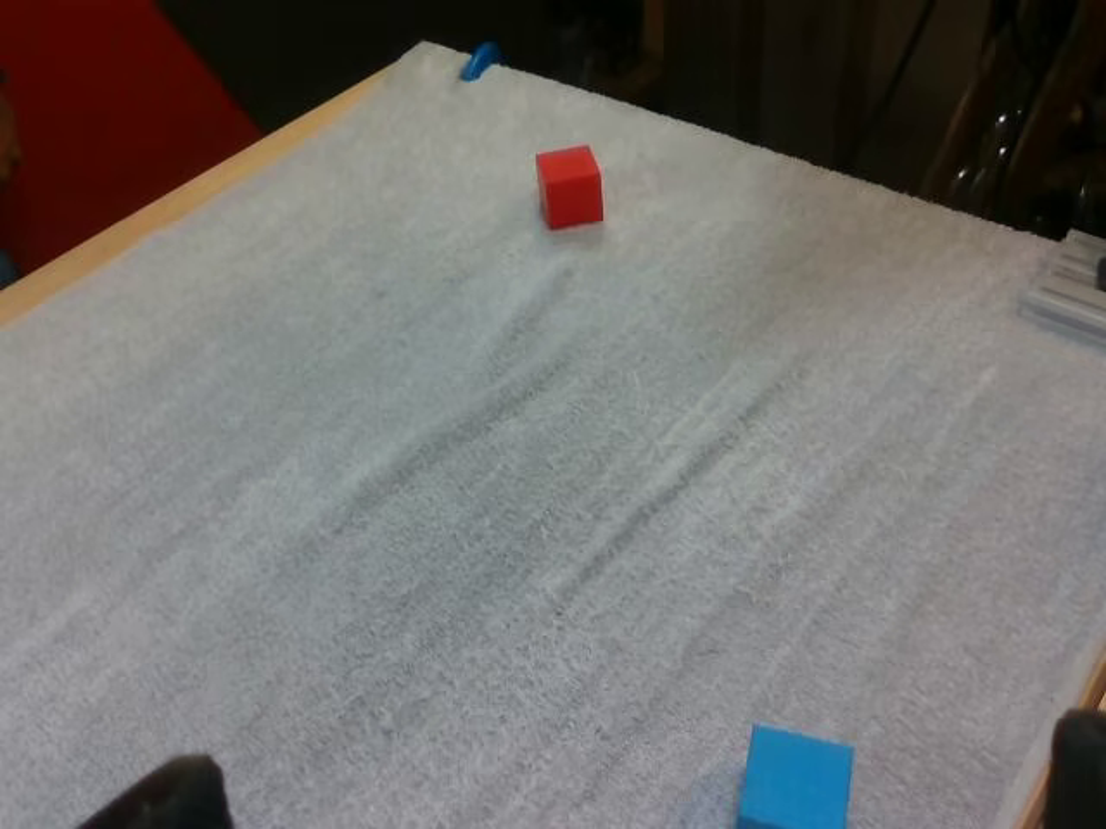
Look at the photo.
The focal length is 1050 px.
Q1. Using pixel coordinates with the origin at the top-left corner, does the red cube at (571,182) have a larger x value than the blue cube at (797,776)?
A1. no

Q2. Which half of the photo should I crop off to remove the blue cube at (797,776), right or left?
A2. right

